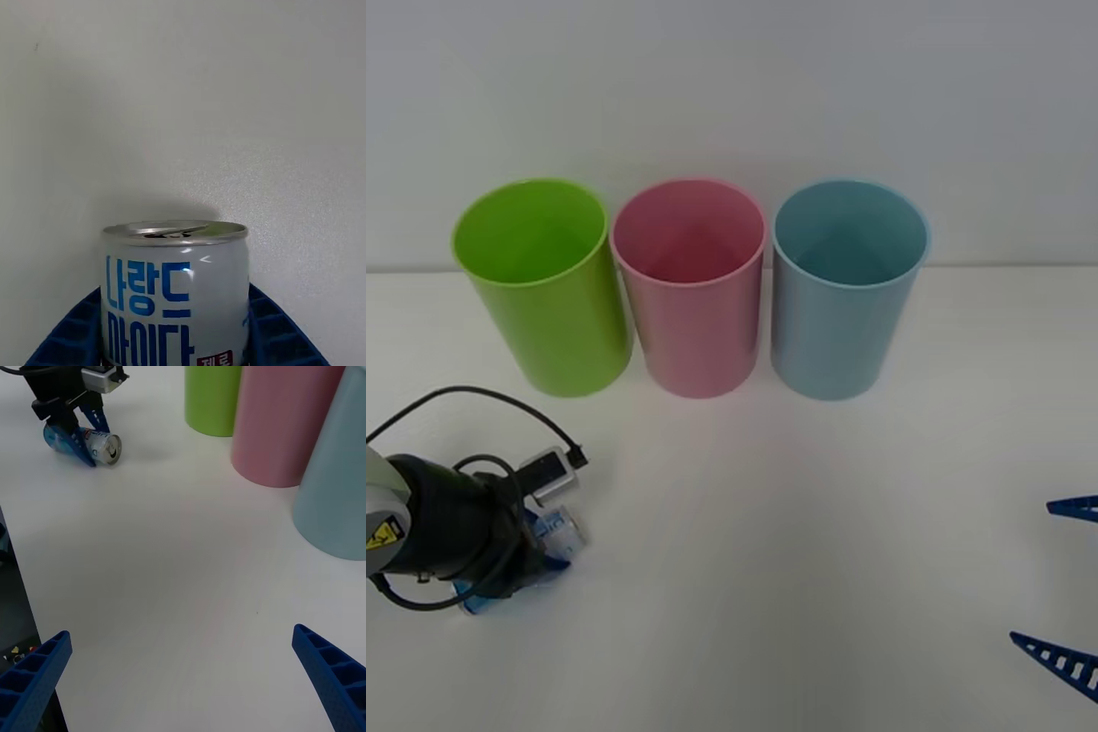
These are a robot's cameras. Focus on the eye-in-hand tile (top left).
- the point at <176, 75> vs the can at <177, 325> depth delta: 2.0 in
- 3D dist the point at <161, 156> to the can at <177, 325>: 2.8 in
- the point at <161, 156> distance to camera: 5.3 in
- the point at <52, 43> to the point at <151, 350> depth separation: 2.0 in
- the point at <184, 145> distance from lens: 5.3 in
- the point at <131, 149> z distance from camera: 5.4 in
